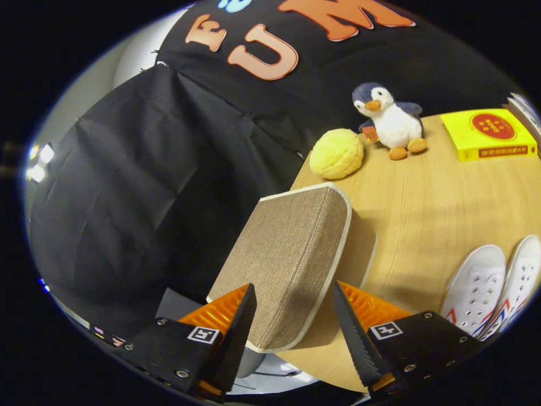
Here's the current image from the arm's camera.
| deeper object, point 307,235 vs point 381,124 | point 381,124 |
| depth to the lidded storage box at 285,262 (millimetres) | 210 |
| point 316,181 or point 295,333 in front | point 295,333 |
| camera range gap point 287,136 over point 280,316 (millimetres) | 876 |
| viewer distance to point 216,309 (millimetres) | 96 |
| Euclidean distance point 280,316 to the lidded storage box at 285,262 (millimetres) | 74 |
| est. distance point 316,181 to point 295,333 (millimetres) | 542 |
